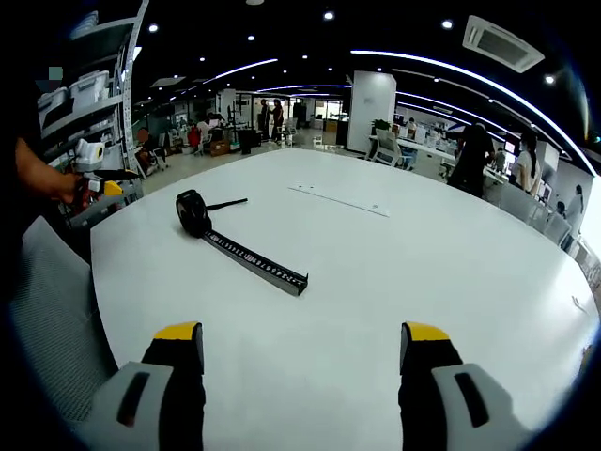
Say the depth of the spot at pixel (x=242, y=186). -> Approximately 0.595 meters.
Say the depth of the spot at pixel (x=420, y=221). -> Approximately 0.457 meters.
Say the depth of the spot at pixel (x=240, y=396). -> Approximately 0.141 meters.
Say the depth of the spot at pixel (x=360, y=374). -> Approximately 0.167 meters.
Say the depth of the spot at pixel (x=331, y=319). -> Approximately 0.230 meters.
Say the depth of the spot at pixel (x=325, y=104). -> Approximately 5.203 meters.
